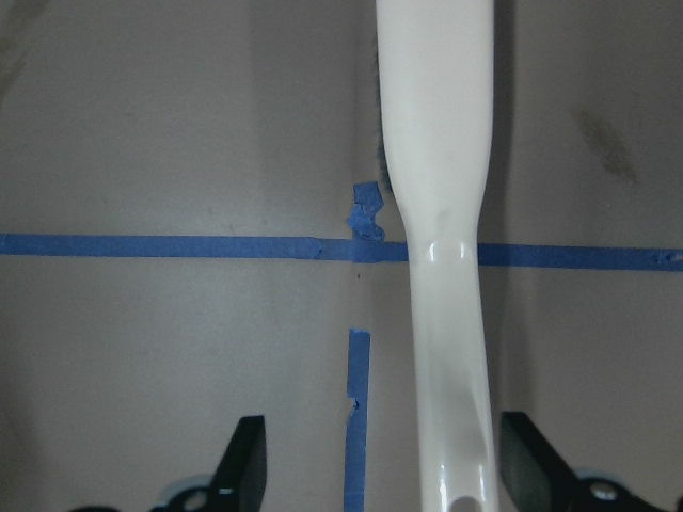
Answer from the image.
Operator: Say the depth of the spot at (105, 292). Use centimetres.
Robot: 23.5
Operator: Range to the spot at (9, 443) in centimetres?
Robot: 24.8
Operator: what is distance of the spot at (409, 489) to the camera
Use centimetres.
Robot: 24.2
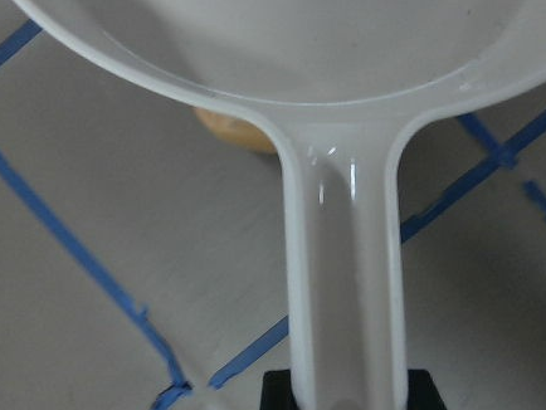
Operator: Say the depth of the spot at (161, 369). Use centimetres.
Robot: 37.2
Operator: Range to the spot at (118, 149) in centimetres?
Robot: 36.1
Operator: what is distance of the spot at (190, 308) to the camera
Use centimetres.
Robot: 36.8
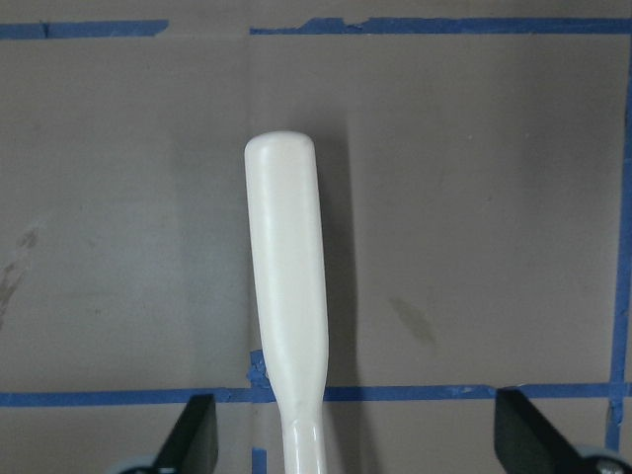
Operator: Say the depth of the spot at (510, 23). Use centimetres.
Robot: 29.4
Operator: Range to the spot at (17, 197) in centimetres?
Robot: 30.4
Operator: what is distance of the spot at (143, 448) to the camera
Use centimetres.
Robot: 31.7
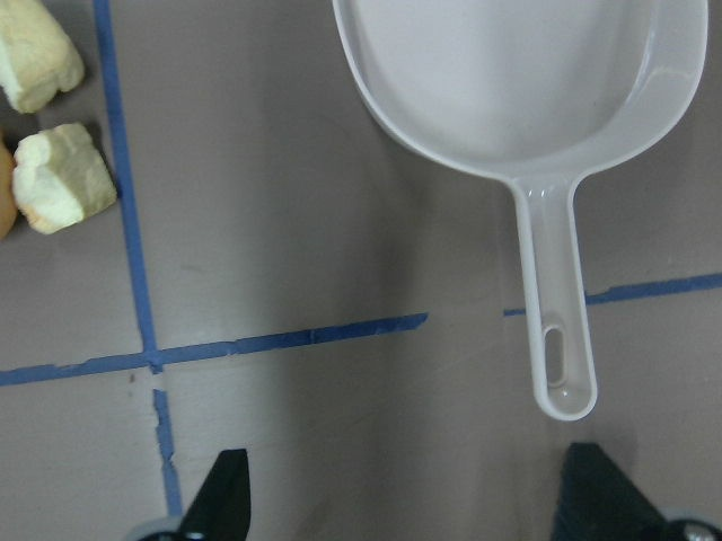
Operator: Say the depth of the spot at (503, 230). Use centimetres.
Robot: 35.2
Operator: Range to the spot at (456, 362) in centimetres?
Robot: 35.8
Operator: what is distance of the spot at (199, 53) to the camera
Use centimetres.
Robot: 33.1
